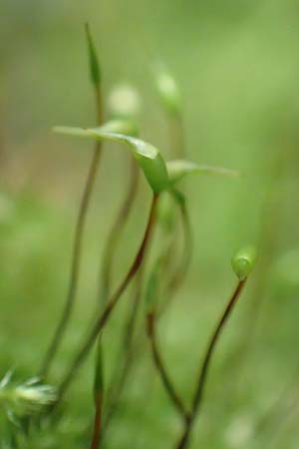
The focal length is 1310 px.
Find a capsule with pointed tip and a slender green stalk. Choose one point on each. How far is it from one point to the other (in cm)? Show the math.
Capsule with pointed tip: at (244, 261), depth ≈ 4.4 cm
Slender green stalk: at (79, 224), depth ≈ 5.2 cm
Difference in the image plane ≈ 0.6 cm
Depth difference = 5.2 − 4.4 = 0.8 cm
Distance = √(difference in the image plane² + depth difference²) = √(0.6² + 0.8²) = 1.0 cm
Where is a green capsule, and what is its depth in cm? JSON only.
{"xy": [137, 150], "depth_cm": 4.3}
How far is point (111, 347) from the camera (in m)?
0.062
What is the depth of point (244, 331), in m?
0.067
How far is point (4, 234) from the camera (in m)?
0.068
